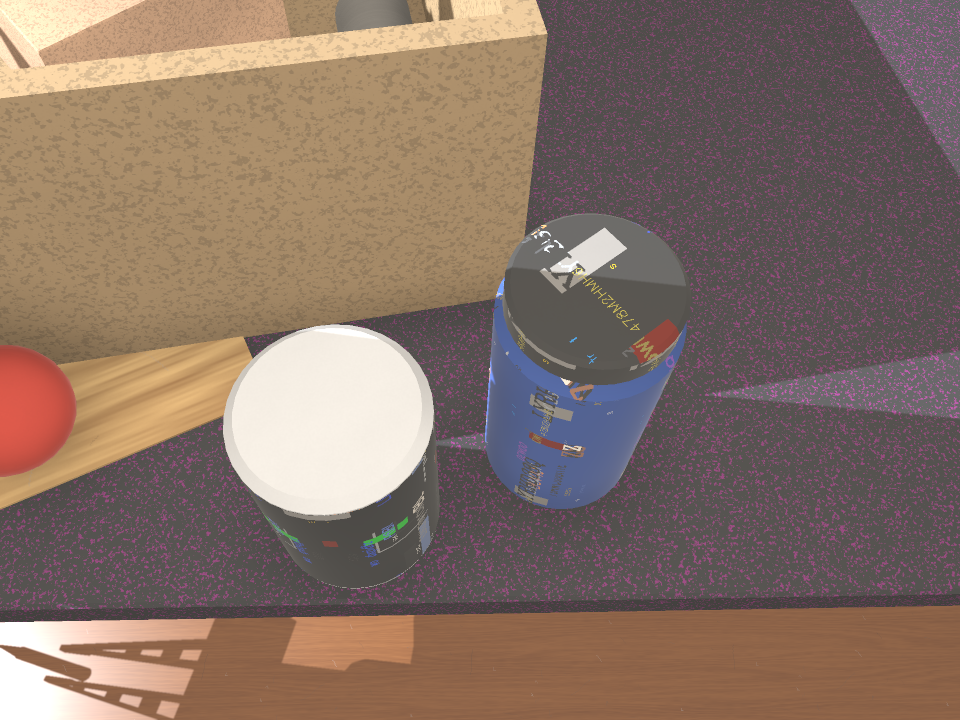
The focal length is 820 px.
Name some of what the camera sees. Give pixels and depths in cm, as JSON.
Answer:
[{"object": "jar", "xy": [580, 355], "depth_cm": 26.7}]

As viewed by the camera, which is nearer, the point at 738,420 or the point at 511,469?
the point at 511,469

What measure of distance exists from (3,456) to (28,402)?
0.025 meters

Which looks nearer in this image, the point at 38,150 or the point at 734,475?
the point at 38,150

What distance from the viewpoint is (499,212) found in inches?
14.93

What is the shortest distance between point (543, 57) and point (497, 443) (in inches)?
6.24

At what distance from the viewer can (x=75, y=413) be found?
0.382m

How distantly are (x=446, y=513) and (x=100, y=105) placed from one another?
0.221 m

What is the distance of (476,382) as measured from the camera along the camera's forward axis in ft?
1.372

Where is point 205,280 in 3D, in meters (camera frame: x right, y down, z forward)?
(-0.127, -0.037, 0.380)

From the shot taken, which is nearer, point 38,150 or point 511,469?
point 38,150

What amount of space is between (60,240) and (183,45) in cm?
14.8

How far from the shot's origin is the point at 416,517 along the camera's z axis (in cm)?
32.3

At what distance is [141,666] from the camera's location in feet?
3.996

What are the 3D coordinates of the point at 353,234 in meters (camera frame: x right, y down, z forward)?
(-0.057, -0.057, 0.372)

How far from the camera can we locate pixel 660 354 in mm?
272

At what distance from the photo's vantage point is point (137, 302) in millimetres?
385

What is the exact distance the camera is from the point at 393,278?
408 millimetres
